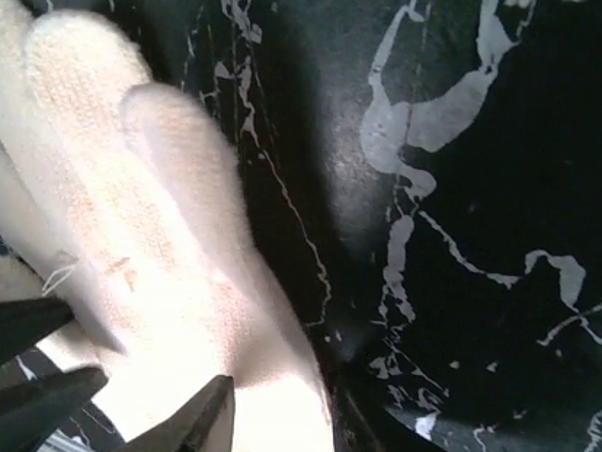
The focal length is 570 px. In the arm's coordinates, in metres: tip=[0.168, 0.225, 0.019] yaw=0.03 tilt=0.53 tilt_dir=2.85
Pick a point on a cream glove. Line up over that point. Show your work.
Cream glove: pixel (103, 175)
Going straight down, the gripper lands at: (286, 383)
Gap right in the image ≈ -0.049 m
Gap up in the image ≈ 0.048 m
Image right, in the arm's axes = (cos(yaw), sin(yaw)) = (cos(0.03), sin(0.03)) = (1.000, 0.030)
Image up, in the arm's axes = (-sin(yaw), cos(yaw)) = (-0.030, 1.000)
Move = gap right × image right + gap up × image up = -0.049 × (1.000, 0.030) + 0.048 × (-0.030, 1.000) = (-0.050, 0.047) m
New position = tip + move = (0.168, 0.225) + (-0.050, 0.047) = (0.118, 0.272) m
Distance to move = √((-0.050)² + 0.047²) = 0.069 m
Lined up before the move (within 0.02 m)? 0.069 ≥ 0.02, so no
